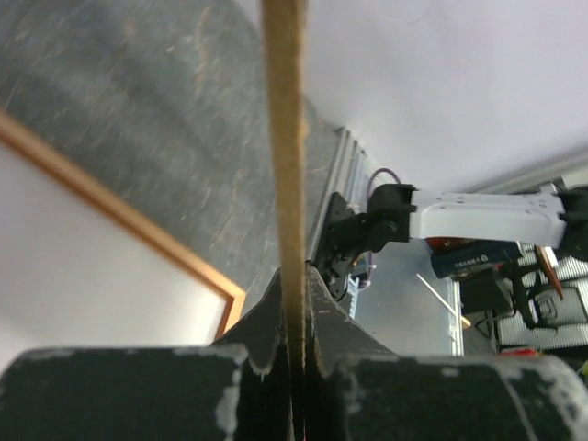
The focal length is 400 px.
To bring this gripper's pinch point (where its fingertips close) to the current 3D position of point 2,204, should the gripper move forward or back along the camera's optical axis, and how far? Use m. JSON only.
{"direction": "forward", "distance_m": 0.161}

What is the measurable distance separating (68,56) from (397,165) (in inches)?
27.15

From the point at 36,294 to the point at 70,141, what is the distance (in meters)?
0.145

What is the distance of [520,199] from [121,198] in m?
0.495

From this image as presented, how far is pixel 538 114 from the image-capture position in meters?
0.746

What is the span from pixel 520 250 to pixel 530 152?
21.7 cm

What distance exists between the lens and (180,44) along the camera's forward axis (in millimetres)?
537

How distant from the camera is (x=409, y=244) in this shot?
93.4 cm

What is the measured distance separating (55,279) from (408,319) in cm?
65.6

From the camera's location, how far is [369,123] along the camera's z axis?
847 millimetres

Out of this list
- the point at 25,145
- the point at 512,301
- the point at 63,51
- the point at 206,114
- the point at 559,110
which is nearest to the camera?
the point at 25,145

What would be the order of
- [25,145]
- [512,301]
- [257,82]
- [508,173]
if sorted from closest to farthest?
[25,145], [257,82], [508,173], [512,301]

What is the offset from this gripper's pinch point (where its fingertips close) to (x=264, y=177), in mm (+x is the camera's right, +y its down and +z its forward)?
(-45, -81, 436)

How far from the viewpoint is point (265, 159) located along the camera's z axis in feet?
1.978

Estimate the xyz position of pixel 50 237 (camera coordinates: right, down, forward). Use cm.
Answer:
(-20.0, 1.4, 32.9)

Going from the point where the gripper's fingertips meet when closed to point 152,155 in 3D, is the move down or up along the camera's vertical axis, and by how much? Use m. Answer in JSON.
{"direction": "up", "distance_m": 0.090}

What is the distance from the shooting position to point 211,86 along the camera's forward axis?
0.559m

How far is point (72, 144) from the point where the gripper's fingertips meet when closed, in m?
0.317

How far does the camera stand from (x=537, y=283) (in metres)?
3.608

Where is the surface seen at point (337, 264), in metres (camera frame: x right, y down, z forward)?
(0.070, 0.069, 0.631)

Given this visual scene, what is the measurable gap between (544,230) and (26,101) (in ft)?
1.941

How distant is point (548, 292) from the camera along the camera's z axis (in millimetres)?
3546

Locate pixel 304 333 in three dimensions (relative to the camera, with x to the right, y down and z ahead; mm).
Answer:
(2, 24, 84)

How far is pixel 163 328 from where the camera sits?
379mm

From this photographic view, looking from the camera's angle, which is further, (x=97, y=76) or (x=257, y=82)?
(x=257, y=82)

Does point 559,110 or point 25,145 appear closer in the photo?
point 25,145

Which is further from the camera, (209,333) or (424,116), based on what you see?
(424,116)
